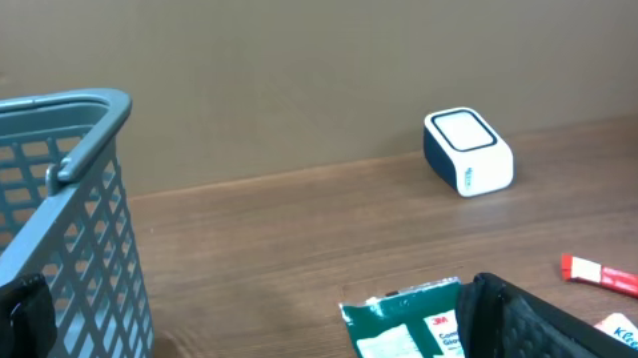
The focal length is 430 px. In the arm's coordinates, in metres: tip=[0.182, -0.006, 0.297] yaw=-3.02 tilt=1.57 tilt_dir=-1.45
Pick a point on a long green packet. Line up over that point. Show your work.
Long green packet: pixel (401, 328)
Going straight down, the gripper lands: below the picture
Error right in the picture ≈ 0.098 m
Error up in the picture ≈ 0.231 m
Picture right, in the arm's axes = (cos(yaw), sin(yaw)) = (cos(-3.02), sin(-3.02)) = (-0.993, -0.121)
Picture up, in the arm's axes = (-sin(yaw), cos(yaw)) = (0.121, -0.993)
Move = error right * picture right + error up * picture up = 0.098 * (-0.993, -0.121) + 0.231 * (0.121, -0.993) = (-0.069, -0.241) m
New position = tip + move = (0.182, -0.006) + (-0.069, -0.241) = (0.113, -0.247) m
Distance to move = sqrt((-0.069)^2 + (-0.241)^2) = 0.251 m
Lined up to begin with (within 0.02 m)? 0.251 >= 0.02, so no
